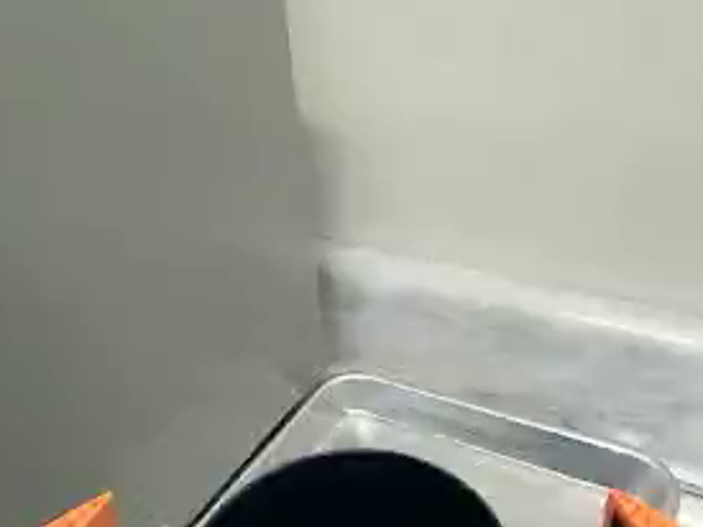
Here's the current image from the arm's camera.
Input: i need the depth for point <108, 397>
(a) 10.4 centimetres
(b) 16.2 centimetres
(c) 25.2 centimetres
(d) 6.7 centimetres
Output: (c)
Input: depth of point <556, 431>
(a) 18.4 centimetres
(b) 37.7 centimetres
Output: (b)
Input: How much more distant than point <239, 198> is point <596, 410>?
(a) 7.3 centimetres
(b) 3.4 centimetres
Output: (a)
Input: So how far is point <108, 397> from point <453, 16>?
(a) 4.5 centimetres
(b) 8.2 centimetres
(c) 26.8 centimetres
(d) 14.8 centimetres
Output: (c)
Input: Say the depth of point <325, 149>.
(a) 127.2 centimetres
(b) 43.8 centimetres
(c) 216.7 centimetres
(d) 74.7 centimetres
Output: (b)
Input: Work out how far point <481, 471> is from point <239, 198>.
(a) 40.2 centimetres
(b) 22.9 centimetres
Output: (b)
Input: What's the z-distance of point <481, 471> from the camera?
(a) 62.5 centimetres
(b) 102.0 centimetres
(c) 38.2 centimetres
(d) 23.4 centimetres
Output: (c)
